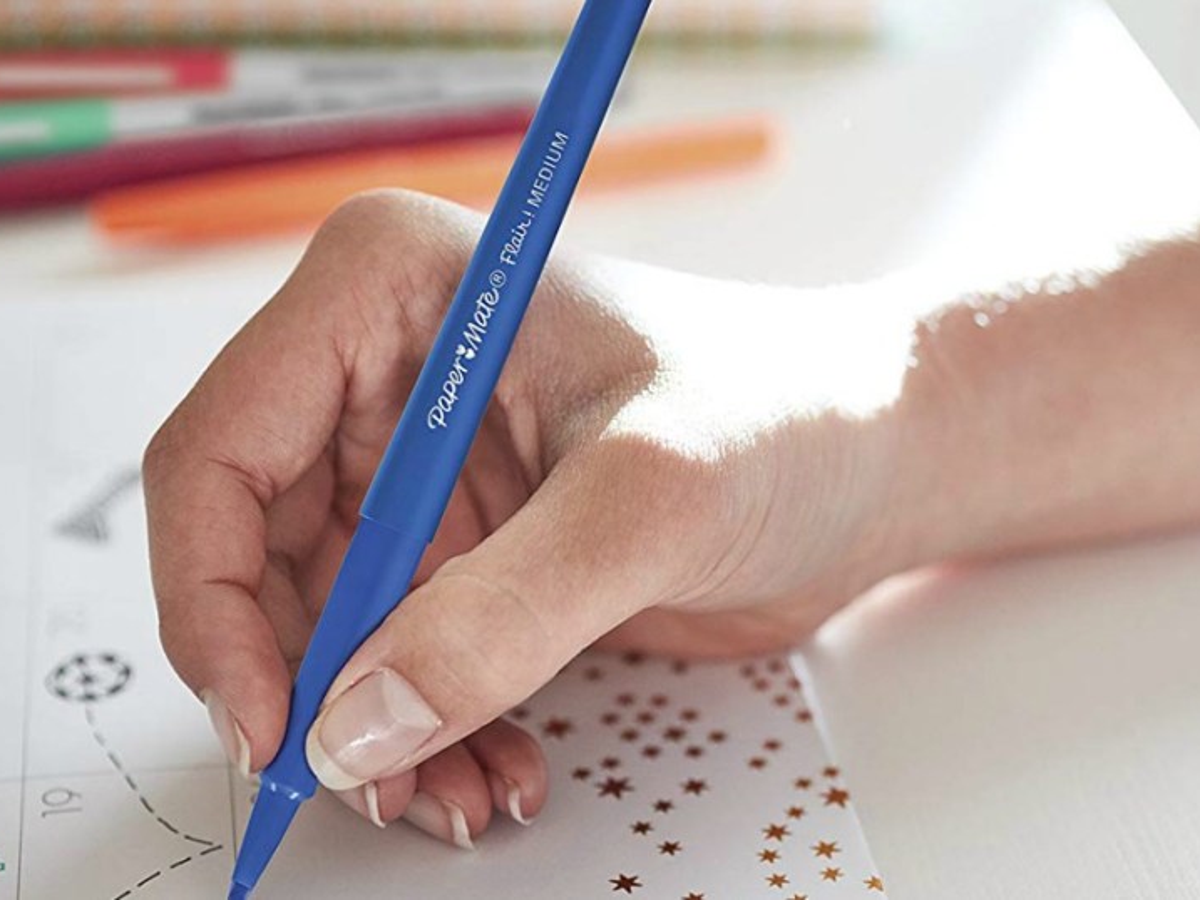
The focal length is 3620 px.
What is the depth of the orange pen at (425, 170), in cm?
58.5
